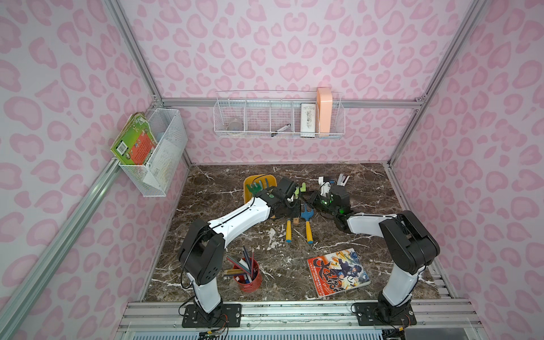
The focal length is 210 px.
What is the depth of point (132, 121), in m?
0.706
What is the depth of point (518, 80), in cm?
62.1
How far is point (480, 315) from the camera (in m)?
0.740
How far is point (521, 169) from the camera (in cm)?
61.8
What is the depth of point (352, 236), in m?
0.942
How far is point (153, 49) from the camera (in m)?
0.818
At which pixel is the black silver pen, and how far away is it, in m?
(273, 134), 0.926 m
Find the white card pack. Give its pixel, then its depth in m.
(307, 111), 0.938 m
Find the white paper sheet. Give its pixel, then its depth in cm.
(166, 153), 88.6 cm
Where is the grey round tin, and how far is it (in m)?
(234, 125), 0.987 m
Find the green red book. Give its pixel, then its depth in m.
(133, 144), 0.725 m
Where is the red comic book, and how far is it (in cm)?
(336, 272), 82.8 cm
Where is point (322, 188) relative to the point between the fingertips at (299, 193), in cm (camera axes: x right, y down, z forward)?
8.7, -2.4, -5.7
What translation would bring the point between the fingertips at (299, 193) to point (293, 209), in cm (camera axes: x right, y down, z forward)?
-3.7, 5.3, -13.9
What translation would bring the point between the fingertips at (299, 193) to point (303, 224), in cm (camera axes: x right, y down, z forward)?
2.2, 14.8, 6.2
